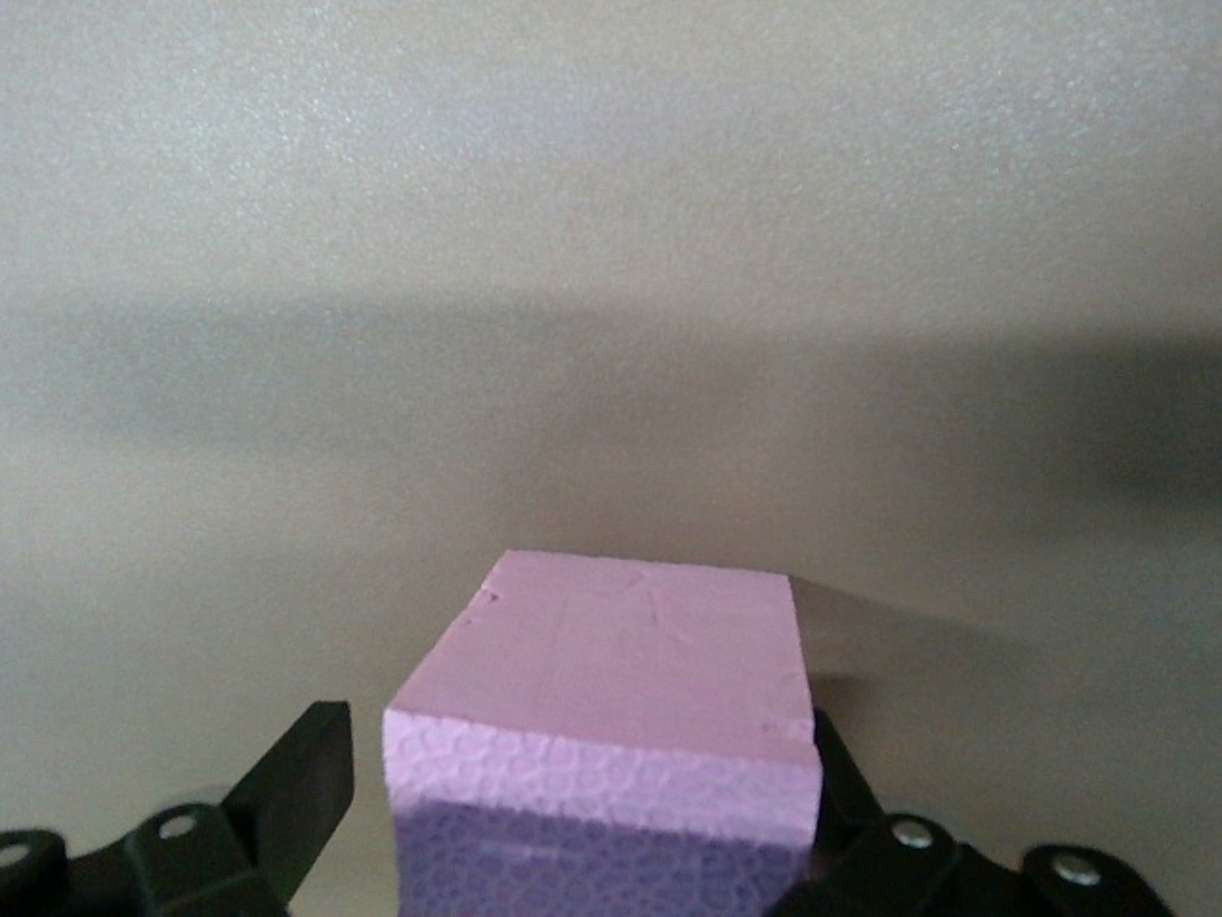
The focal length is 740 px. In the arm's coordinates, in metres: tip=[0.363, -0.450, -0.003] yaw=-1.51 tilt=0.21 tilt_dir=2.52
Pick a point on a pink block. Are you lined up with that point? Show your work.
Pink block: at (623, 734)
Where the gripper would land: (574, 735)
Error right in the picture ≈ 0.020 m
Error up in the picture ≈ 0.042 m
Picture right, in the arm's axes = (cos(yaw), sin(yaw)) = (cos(-1.51), sin(-1.51)) = (0.061, -0.998)
Picture up, in the arm's axes = (-sin(yaw), cos(yaw)) = (0.998, 0.061)
Move = error right × picture right + error up × picture up = 0.020 × (0.061, -0.998) + 0.042 × (0.998, 0.061) = (0.043, -0.017) m
New position = tip + move = (0.363, -0.450) + (0.043, -0.017) = (0.406, -0.467) m
Length of the move = √(0.043² + (-0.017)²) = 0.046 m
Lined up (within 0.02 m)? 0.046 ≥ 0.02, so no
